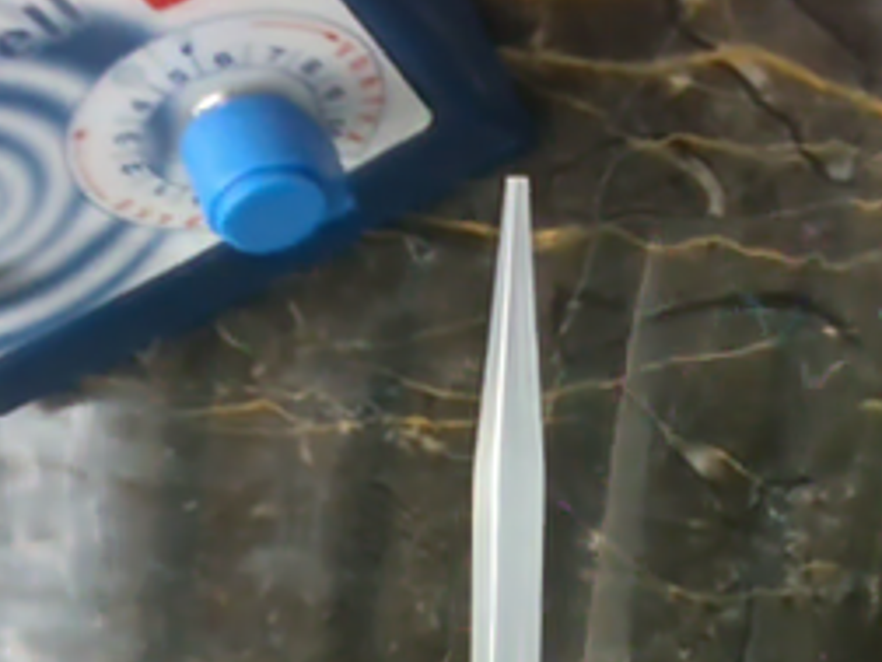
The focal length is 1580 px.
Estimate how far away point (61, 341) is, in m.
0.284
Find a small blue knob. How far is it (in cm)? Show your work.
Pixel: (260, 162)
Endpoints: (235, 96), (293, 243)
Apparent size = sqrt((293 - 235)**2 + (243 - 96)**2) = 158 px
True size ~ 2.3 cm
Distance from the camera = focal length * true size / apparent size = 1580 * 2.3 / 158 = 23.0 cm
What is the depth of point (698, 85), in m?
0.298
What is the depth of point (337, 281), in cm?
31.6
